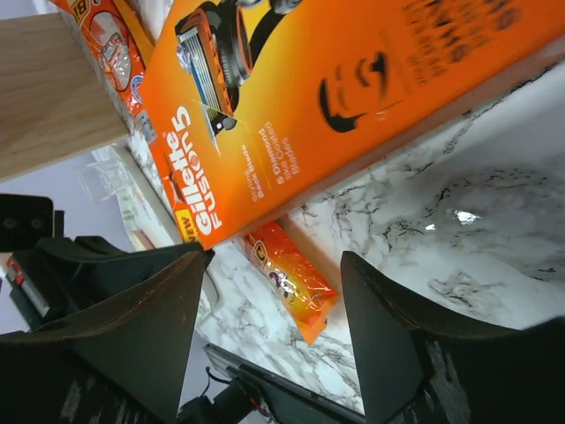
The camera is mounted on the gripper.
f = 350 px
Prompt: Report the depth value at point (149, 80). Answer in centimetres.
Response: 18.0cm

Prompt: Tell me the distance from the viewpoint to point (434, 391). Answer in centimetres.
Response: 6.1cm

Prompt: Distance of point (9, 241) from the lens? Answer in centimetres.
Response: 24.3cm

Prompt: How far does the camera sit from point (427, 141)? Answer in centimetres.
Response: 13.2cm

Prompt: I'd like the distance from the camera to point (219, 49). Answer in centimetres.
Response: 13.1cm

Prompt: What's the distance from my viewpoint to point (543, 66)? Answer in centimetres.
Response: 9.2cm

Prompt: At what distance from the camera does point (156, 300) appear? Answer in centimetres.
Response: 9.6cm

